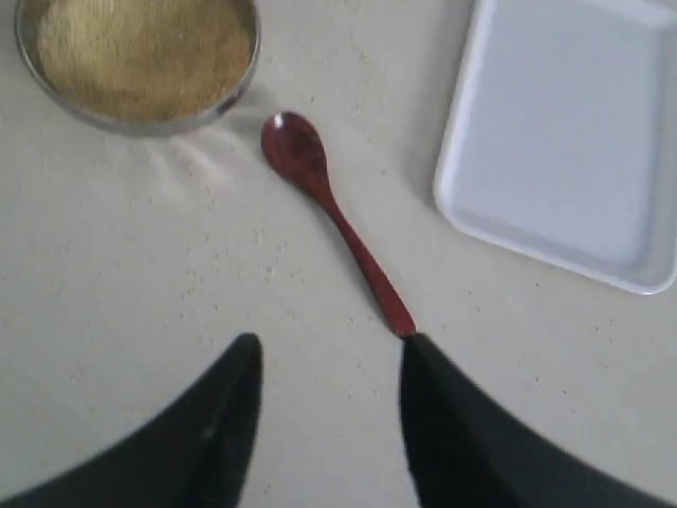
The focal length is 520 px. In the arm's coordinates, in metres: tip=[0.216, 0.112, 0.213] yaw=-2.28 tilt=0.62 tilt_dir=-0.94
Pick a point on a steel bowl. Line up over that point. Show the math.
Steel bowl: at (180, 124)
Going straight down, the gripper lands at: (272, 365)
Error right in the image ≈ -0.061 m
Error up in the image ≈ 0.132 m
Image right, in the arm's axes = (cos(yaw), sin(yaw)) = (cos(-2.28), sin(-2.28)) = (-0.651, -0.759)
Image up, in the arm's axes = (-sin(yaw), cos(yaw)) = (0.759, -0.651)
Move = error right × image right + error up × image up = -0.061 × (-0.651, -0.759) + 0.132 × (0.759, -0.651) = (0.140, -0.040) m
Goal = tip + move = (0.216, 0.112) + (0.140, -0.040) = (0.356, 0.072) m
Distance to move = √(0.140² + (-0.040)²) = 0.146 m
Lined up already (within 0.02 m)? 0.146 ≥ 0.02, so no
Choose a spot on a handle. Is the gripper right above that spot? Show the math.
Handle: at (398, 318)
Going straight down, the gripper lands at: (272, 365)
Error right in the image ≈ 0.083 m
Error up in the image ≈ 0.032 m
Image right, in the arm's axes = (cos(yaw), sin(yaw)) = (cos(-2.28), sin(-2.28)) = (-0.651, -0.759)
Image up, in the arm's axes = (-sin(yaw), cos(yaw)) = (0.759, -0.651)
Move = error right × image right + error up × image up = 0.083 × (-0.651, -0.759) + 0.032 × (0.759, -0.651) = (-0.030, -0.084) m
Goal = tip + move = (0.216, 0.112) + (-0.030, -0.084) = (0.186, 0.028) m
Distance to move = √((-0.030)² + (-0.084)²) = 0.089 m
Lined up (within 0.02 m)? 0.089 ≥ 0.02, so no
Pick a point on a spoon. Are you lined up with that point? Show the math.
Spoon: at (292, 147)
Going straight down, the gripper lands at: (272, 365)
Error right in the image ≈ 0.007 m
Error up in the image ≈ 0.147 m
Image right, in the arm's axes = (cos(yaw), sin(yaw)) = (cos(-2.28), sin(-2.28)) = (-0.651, -0.759)
Image up, in the arm's axes = (-sin(yaw), cos(yaw)) = (0.759, -0.651)
Move = error right × image right + error up × image up = 0.007 × (-0.651, -0.759) + 0.147 × (0.759, -0.651) = (0.107, -0.101) m
Goal = tip + move = (0.216, 0.112) + (0.107, -0.101) = (0.323, 0.011) m
Distance to move = √(0.107² + (-0.101)²) = 0.147 m
Lined up (within 0.02 m)? 0.147 ≥ 0.02, so no
